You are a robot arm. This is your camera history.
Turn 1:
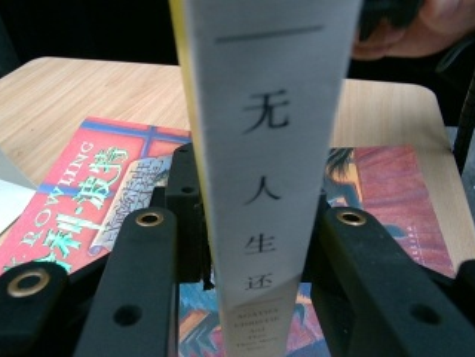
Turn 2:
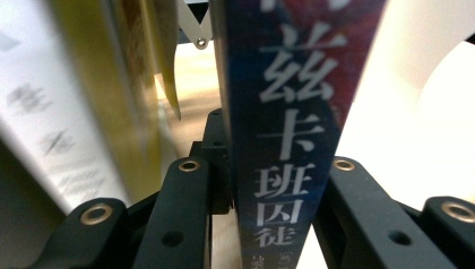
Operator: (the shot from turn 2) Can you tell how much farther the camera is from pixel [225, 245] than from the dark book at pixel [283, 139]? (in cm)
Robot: 8.6 centimeters
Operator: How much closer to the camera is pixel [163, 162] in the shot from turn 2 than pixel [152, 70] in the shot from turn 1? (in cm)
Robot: 29.2 centimeters
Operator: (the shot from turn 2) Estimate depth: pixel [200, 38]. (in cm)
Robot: 21.1 centimeters
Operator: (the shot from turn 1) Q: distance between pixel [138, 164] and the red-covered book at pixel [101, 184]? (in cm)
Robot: 2.8 centimeters
